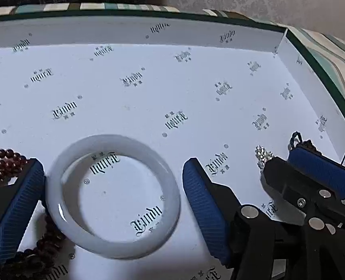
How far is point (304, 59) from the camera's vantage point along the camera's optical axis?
225 millimetres

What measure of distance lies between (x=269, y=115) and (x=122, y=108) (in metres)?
0.122

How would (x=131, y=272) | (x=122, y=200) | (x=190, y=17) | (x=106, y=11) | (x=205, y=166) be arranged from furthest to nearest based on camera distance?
1. (x=190, y=17)
2. (x=106, y=11)
3. (x=205, y=166)
4. (x=122, y=200)
5. (x=131, y=272)

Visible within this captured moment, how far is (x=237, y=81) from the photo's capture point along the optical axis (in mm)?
216

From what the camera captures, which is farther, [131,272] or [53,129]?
[53,129]

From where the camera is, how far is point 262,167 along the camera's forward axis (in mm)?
167

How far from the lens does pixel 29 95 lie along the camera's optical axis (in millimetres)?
155

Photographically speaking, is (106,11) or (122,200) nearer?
(122,200)

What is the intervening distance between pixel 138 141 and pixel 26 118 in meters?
0.078

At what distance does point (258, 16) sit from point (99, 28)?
27.73 inches

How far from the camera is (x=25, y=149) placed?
0.432 ft

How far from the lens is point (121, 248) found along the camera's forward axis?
11.3 cm

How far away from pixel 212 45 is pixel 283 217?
0.565 ft

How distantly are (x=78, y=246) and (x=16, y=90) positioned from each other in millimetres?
122

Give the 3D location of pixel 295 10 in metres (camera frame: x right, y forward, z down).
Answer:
(0.414, 0.639, -0.373)

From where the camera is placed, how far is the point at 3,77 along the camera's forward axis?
0.157m

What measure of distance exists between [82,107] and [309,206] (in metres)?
0.153

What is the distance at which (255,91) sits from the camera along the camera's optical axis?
0.214 m

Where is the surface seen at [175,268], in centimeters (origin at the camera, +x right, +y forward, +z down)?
(0.5, 11.9, 6.7)

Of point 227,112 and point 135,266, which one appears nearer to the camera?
point 135,266

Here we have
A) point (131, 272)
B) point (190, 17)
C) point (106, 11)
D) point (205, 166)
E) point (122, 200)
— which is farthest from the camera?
point (190, 17)

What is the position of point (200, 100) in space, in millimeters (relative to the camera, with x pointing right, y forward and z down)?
(22, 191, -30)

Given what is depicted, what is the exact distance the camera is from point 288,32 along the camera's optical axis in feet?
0.783
